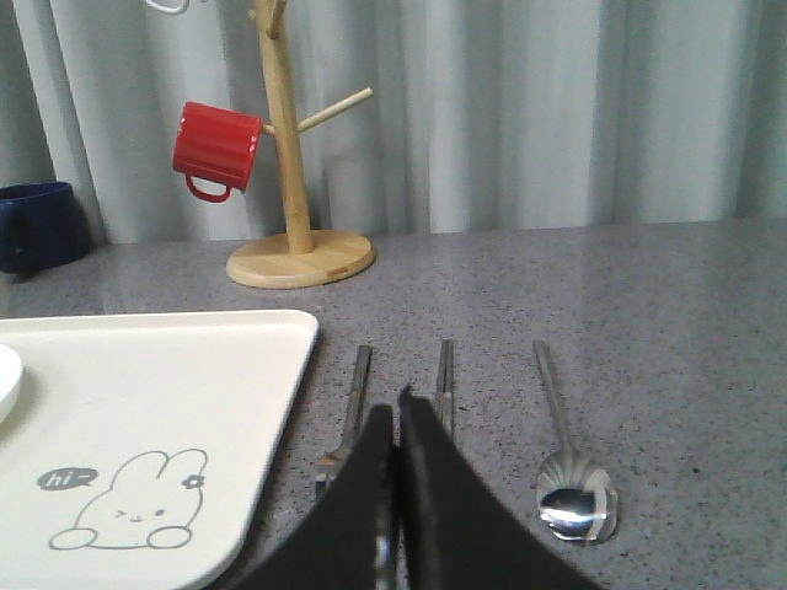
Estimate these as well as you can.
If you stood in front of the camera looking at it, would the spoon at <574, 492> be on your left?
=> Yes
Looking from the camera, on which side of the fork at <328, 464> would you find the spoon at <574, 492>, left or right?
=> Right
